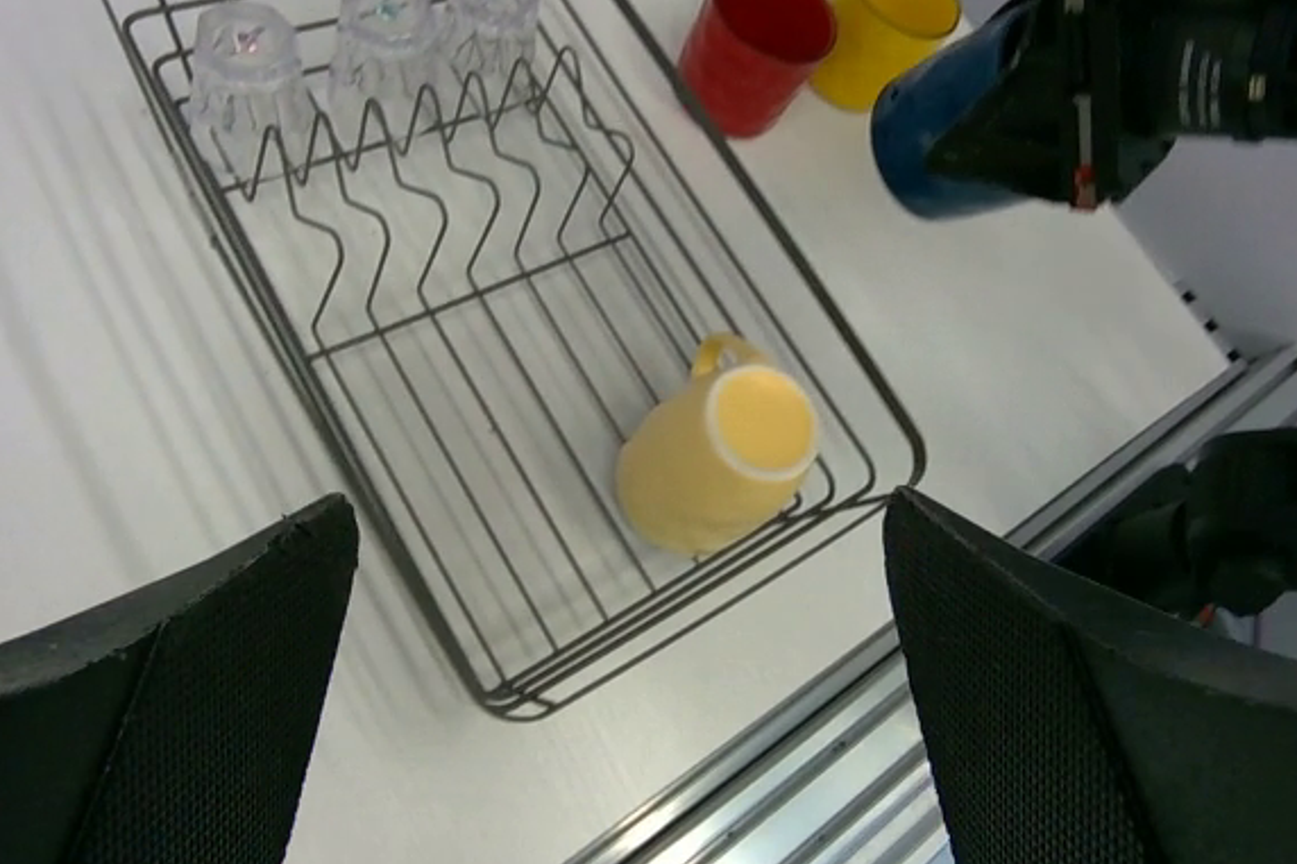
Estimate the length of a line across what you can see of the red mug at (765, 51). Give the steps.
Real span ~ 8.0 cm
Edge pixels: (704, 3), (804, 82)
Span in the image = sqrt((804 - 704)**2 + (82 - 3)**2) = 127 px
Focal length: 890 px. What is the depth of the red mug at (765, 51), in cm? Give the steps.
Depth = focal length * real span / span in the image = 890 * 8.0 / 127 = 56.1 cm
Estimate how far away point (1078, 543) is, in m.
0.577
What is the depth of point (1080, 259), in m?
0.690
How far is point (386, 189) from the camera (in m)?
0.524
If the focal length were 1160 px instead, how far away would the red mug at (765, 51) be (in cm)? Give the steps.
Depth = focal length * real span / span in the image = 1160 * 8.0 / 127 = 73.1 cm
